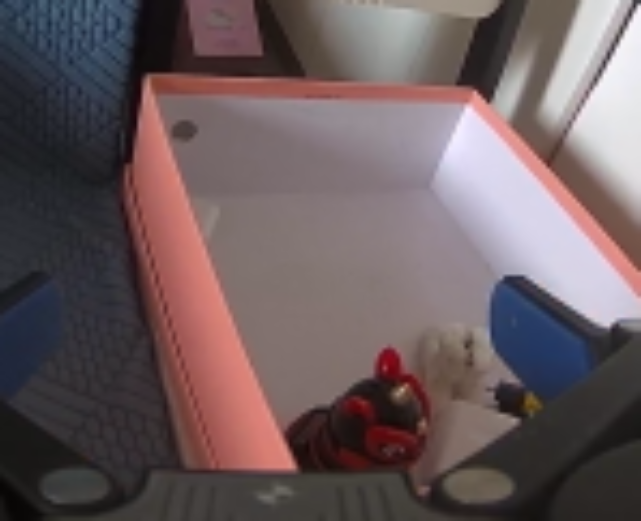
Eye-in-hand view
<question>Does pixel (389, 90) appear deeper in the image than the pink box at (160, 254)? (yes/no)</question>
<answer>yes</answer>
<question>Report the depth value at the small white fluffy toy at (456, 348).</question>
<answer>0.456 m</answer>
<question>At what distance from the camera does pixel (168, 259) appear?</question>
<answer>0.424 m</answer>
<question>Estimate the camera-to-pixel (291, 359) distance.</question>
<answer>0.480 m</answer>
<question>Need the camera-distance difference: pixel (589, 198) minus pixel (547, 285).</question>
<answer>0.133 m</answer>
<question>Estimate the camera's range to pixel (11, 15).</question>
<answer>0.430 m</answer>
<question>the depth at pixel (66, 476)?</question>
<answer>0.066 m</answer>
